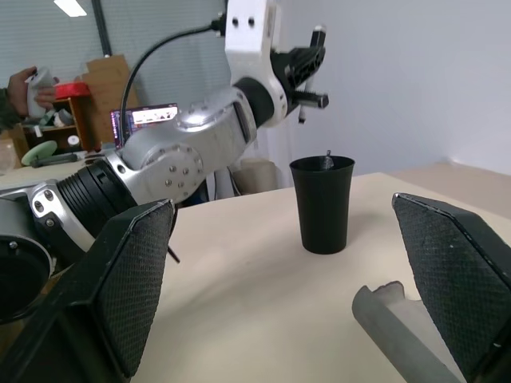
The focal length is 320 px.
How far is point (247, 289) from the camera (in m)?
0.357
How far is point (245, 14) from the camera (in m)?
0.264
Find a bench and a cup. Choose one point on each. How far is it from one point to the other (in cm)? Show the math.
Bench: at (256, 303), depth ~ 33.0 cm
Cup: at (323, 204), depth ~ 38.9 cm
Gap across the image ~ 13.2 cm
Depth gap = 38.9 - 33.0 = 5.9 cm
Straight-line distance = sqrt(gap across the image**2 + depth gap**2) = sqrt(13.2**2 + 5.9**2) = 14.5 cm
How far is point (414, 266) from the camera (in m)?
0.089
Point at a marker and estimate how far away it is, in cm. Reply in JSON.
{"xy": [317, 41], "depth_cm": 34.0}
